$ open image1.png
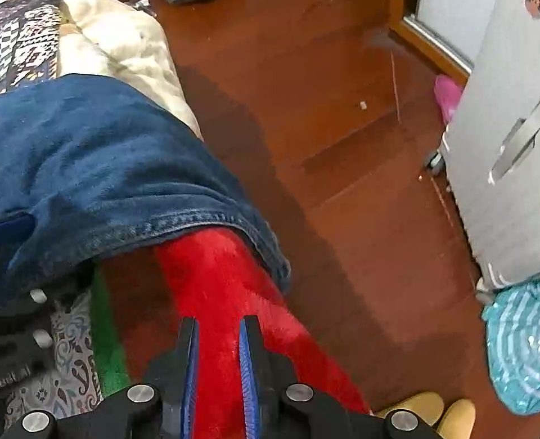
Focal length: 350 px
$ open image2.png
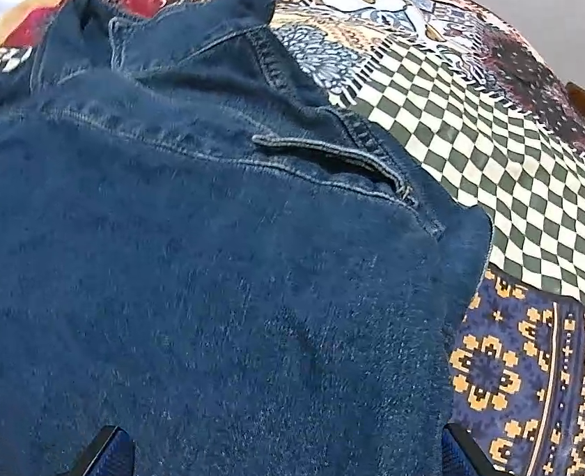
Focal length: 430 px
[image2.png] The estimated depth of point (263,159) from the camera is 19.4 cm.
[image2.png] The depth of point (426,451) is 11.7 cm.
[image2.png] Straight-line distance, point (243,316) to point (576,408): 18.8 cm.
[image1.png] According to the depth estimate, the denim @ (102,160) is 19.1 cm from the camera.
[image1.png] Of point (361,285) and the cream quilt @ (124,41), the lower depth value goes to the cream quilt @ (124,41).
